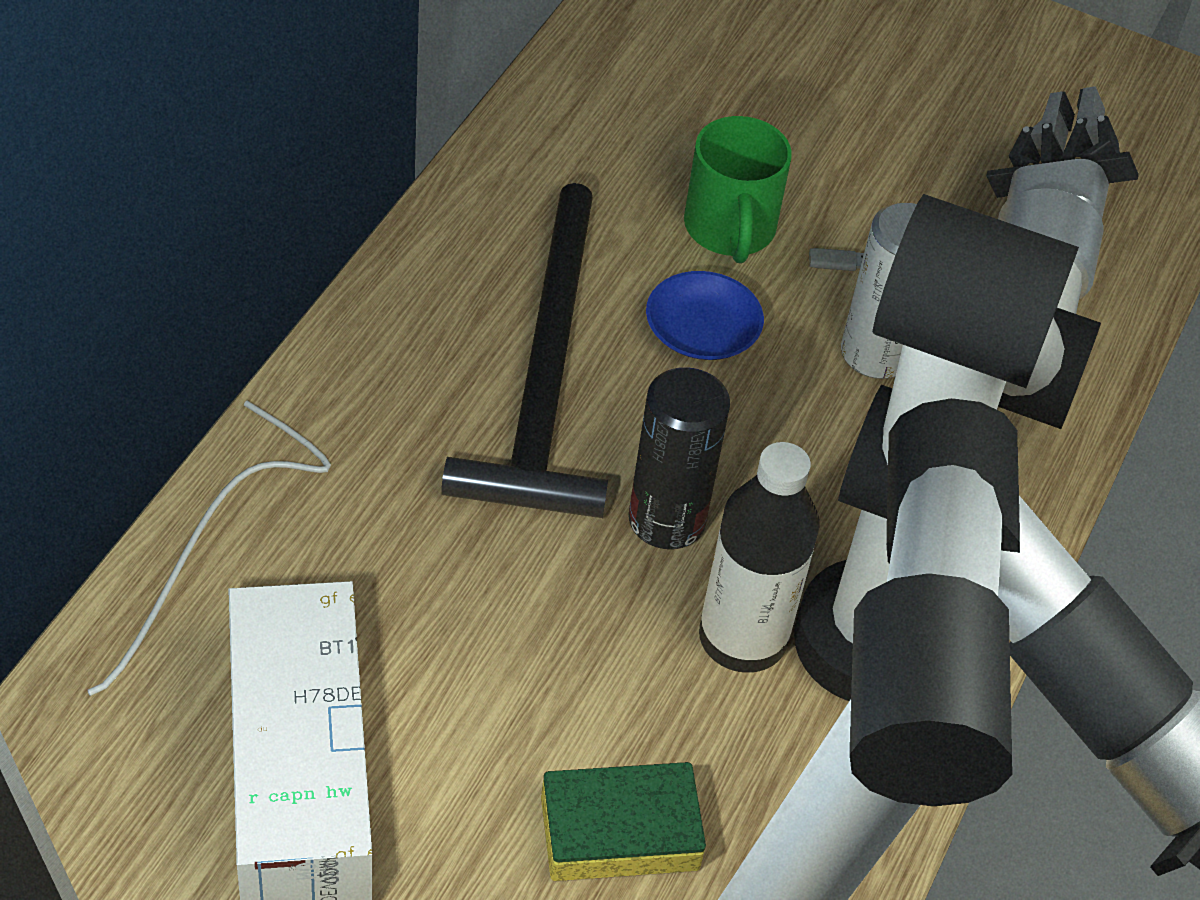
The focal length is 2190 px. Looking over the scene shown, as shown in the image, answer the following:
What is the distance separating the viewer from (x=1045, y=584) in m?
0.997

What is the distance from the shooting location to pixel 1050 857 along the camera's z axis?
2.358 m

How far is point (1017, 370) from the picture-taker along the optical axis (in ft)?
3.513

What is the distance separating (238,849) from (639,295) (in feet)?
1.861

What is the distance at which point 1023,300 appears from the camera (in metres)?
1.053

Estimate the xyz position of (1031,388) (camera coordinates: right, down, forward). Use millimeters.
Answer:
(271, -39, 1377)

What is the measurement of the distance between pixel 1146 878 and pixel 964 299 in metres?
1.457

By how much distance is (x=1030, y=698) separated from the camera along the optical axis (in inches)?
97.78

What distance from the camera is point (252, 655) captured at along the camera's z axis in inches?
51.29

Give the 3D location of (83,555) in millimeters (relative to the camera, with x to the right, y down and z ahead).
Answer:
(-482, 98, 2043)

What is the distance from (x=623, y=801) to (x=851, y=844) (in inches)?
16.94

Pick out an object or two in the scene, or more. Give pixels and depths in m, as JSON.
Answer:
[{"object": "plug", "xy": [835, 259], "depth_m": 1.646}]

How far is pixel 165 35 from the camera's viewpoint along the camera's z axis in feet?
5.839

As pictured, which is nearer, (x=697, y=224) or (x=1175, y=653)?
(x=697, y=224)

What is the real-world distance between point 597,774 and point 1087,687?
411 millimetres

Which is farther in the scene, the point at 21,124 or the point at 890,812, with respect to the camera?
the point at 21,124

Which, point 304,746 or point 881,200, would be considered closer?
point 304,746

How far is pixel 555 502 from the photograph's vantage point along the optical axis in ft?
4.816
